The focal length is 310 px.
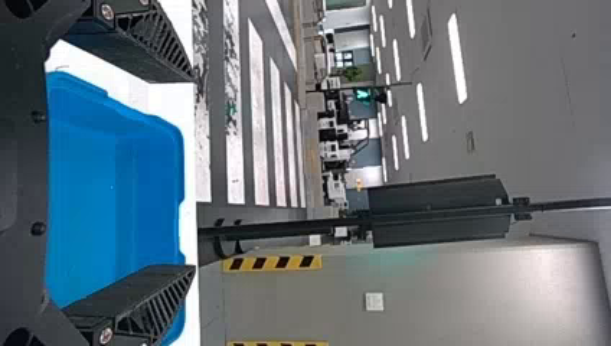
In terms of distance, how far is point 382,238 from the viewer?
1719 millimetres

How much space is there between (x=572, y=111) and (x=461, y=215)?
1535 mm

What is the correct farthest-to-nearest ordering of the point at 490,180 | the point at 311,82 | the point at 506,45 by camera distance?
the point at 311,82
the point at 506,45
the point at 490,180

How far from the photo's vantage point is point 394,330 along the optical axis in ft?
7.364

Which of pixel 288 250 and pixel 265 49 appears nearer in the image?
pixel 288 250

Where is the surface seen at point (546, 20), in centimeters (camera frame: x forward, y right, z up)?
(250.5, 190.8, 121.7)

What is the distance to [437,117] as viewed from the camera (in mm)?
5598

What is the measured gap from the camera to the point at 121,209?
47.0cm

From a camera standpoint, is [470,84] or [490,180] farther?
[470,84]

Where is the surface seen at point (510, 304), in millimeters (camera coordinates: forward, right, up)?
(2148, 1388, -924)

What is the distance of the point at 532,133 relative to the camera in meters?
2.824

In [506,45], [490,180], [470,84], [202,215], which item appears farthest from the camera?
[470,84]

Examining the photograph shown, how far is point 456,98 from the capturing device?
4.625m

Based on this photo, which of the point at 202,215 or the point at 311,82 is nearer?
the point at 202,215

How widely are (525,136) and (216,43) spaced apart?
2.980 meters

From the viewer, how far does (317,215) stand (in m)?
7.193

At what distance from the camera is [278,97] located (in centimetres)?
494.2

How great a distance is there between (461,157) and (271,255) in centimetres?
341.2

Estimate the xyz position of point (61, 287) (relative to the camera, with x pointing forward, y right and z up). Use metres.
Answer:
(0.367, -0.295, -0.137)

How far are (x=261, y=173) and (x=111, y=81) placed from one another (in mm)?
3334

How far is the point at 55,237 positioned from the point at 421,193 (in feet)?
5.304

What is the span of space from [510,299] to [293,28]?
641.8 cm

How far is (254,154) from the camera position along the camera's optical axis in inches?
139.45
